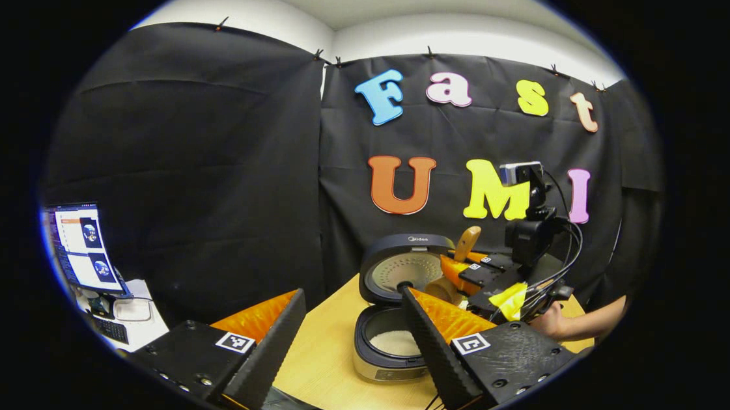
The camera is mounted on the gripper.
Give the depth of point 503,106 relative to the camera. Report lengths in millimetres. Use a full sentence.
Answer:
Point 503,106 is at a depth of 716 millimetres.
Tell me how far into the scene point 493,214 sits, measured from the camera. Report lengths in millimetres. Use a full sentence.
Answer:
Point 493,214 lies at roughly 817 millimetres from the camera.
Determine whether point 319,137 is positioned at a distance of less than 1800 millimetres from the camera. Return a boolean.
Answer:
True
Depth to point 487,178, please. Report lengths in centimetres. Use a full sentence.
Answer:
Point 487,178 has a depth from the camera of 81.3 centimetres.
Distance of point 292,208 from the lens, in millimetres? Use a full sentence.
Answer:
From the viewpoint of this photo, point 292,208 is 928 millimetres away.
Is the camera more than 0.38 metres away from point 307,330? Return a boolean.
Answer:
True
